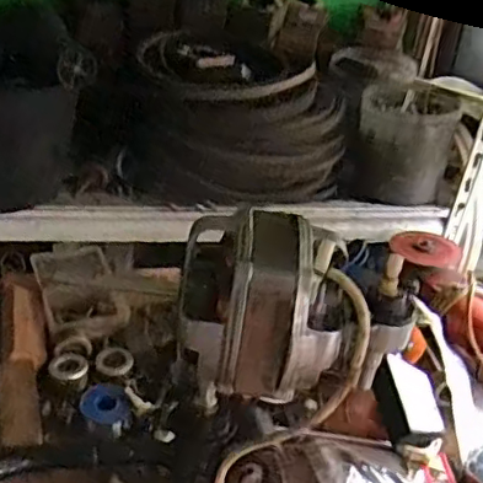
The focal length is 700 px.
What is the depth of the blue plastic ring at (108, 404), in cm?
74.6
